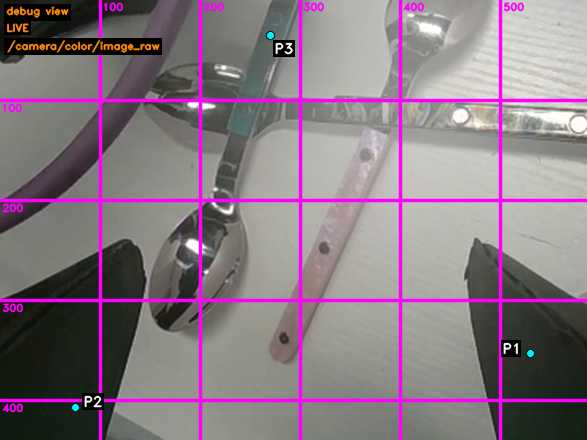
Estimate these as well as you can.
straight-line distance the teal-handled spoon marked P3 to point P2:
220 mm.
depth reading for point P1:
103 mm.
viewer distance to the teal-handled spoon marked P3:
295 mm.
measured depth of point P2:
113 mm.
